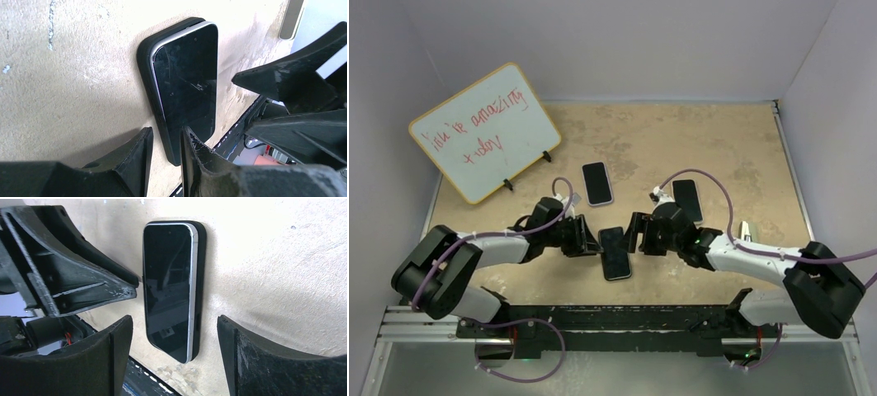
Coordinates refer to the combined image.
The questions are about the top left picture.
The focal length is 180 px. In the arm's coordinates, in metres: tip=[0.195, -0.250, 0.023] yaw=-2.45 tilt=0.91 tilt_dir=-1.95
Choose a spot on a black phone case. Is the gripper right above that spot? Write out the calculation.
Black phone case: at (144, 61)
Spot straight below the gripper: (157, 124)
Error right in the picture: about -0.013 m
Error up in the picture: about 0.058 m
Picture right, in the arm's axes = (cos(yaw), sin(yaw)) = (cos(-2.45), sin(-2.45)) = (-0.770, -0.638)
Picture up, in the arm's axes = (-sin(yaw), cos(yaw)) = (0.638, -0.770)
Move = error right * picture right + error up * picture up = -0.013 * (-0.770, -0.638) + 0.058 * (0.638, -0.770) = (0.047, -0.036) m
Goal = tip + move = (0.195, -0.250) + (0.047, -0.036) = (0.242, -0.286) m
Length of the move = sqrt(0.047^2 + (-0.036)^2) = 0.059 m
Lined up (within 0.02 m)? 0.059 >= 0.02, so no
